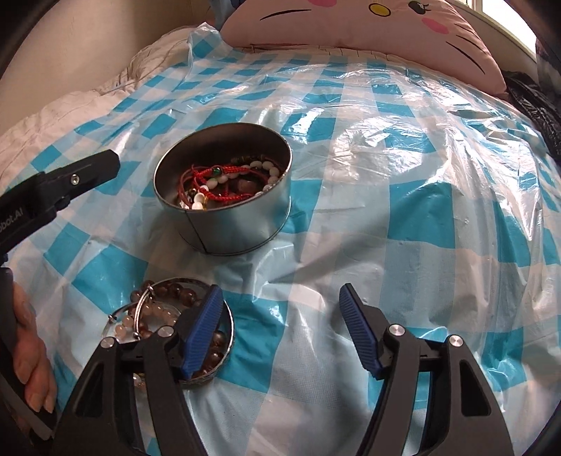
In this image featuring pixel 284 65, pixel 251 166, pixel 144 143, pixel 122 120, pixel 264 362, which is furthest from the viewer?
pixel 284 65

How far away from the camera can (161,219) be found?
0.527 ft

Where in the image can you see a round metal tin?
[231, 218]

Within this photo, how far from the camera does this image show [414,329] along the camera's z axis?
103 mm

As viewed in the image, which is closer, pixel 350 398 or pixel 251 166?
pixel 350 398

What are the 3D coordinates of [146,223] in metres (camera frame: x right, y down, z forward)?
(-0.117, -0.010, 0.159)

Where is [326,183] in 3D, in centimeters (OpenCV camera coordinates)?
(3.7, -4.2, 17.1)

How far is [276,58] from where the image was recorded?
0.500 m

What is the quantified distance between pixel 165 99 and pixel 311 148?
38.2 cm

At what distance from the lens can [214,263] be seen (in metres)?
0.143

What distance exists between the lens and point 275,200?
0.426 feet

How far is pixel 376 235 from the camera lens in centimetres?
13.5

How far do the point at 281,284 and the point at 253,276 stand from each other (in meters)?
0.018

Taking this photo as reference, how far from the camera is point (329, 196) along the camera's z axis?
0.537ft

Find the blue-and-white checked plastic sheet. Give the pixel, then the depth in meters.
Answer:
(403, 210), 0.136 meters

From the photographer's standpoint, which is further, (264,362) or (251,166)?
(251,166)

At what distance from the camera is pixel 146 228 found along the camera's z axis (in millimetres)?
156

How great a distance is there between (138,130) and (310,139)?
0.266 m

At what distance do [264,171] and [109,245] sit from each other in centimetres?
15.0
